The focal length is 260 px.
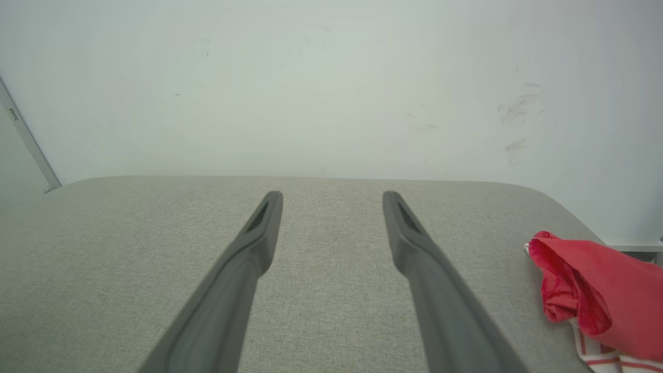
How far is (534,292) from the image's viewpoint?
0.873ft

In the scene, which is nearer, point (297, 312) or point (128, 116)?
point (297, 312)

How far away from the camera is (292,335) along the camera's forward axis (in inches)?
9.37

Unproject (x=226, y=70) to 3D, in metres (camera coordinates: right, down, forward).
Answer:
(-0.255, -0.277, 0.614)

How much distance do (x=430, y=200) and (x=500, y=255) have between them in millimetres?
143

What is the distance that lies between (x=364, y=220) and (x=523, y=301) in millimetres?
208

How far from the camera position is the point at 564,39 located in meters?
0.49

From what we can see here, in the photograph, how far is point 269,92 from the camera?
2.052 feet

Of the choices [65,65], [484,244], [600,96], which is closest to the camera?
[484,244]

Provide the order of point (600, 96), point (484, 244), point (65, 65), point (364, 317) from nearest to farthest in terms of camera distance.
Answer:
point (364, 317), point (484, 244), point (600, 96), point (65, 65)

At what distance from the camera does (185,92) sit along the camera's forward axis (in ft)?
2.15

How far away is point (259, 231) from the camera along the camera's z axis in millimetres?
83

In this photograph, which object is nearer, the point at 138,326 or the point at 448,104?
the point at 138,326

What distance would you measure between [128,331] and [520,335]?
385 millimetres

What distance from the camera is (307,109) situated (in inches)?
24.89

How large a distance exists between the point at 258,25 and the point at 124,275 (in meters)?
0.54

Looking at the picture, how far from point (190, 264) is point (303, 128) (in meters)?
0.43

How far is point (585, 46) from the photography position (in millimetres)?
487

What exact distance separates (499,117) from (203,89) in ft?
2.39

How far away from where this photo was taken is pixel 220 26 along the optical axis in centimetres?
57.1

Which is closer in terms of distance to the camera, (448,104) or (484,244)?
(484,244)

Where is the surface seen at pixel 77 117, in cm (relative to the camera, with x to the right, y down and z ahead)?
(-78.0, -20.1, 74.2)

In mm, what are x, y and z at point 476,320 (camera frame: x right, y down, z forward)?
(34, 32, 57)
